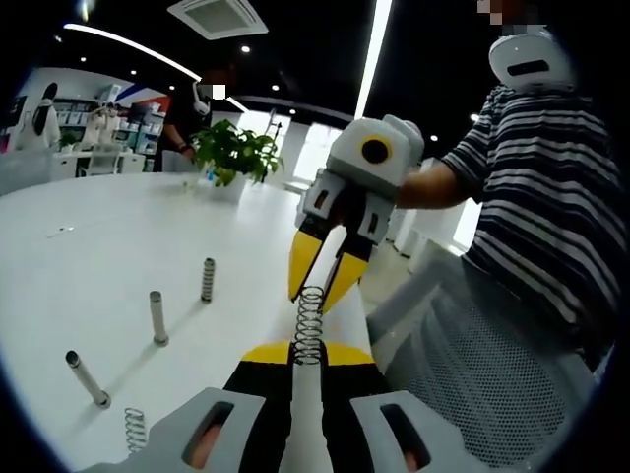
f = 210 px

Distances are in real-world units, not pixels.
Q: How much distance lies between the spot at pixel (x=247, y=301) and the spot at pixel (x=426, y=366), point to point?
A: 10.2 in
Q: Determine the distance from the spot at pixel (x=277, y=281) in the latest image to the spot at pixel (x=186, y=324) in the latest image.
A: 7.0 in
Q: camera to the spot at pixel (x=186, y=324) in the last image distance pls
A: 7.2 in
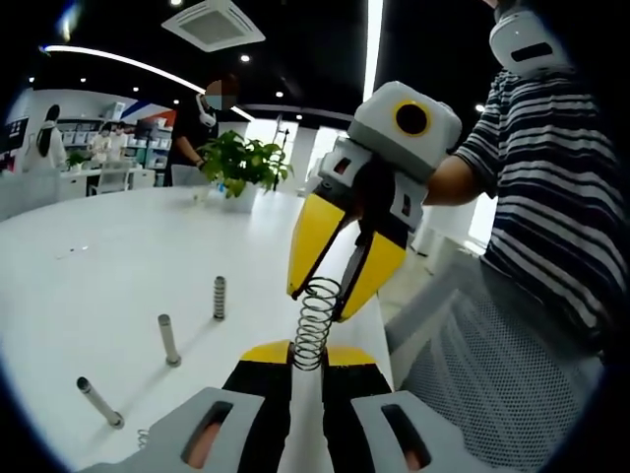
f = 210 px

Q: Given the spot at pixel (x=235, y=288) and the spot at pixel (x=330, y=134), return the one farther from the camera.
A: The spot at pixel (x=330, y=134)
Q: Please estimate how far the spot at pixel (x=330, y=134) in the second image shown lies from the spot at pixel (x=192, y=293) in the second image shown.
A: 210.0 in
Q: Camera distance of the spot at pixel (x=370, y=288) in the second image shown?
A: 3.5 in
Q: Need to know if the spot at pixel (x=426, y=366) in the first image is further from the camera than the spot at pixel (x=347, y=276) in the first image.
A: Yes
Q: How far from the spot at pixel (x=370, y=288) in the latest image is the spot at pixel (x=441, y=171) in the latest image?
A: 11.6 in
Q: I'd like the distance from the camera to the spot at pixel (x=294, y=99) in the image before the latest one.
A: 156.6 in
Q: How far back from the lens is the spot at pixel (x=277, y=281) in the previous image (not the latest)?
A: 13.5 in
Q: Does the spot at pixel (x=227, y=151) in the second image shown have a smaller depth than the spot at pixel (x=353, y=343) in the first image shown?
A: No
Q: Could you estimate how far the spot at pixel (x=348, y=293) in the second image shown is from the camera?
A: 3.4 in
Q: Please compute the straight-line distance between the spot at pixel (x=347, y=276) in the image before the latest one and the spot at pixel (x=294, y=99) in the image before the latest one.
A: 202.0 in
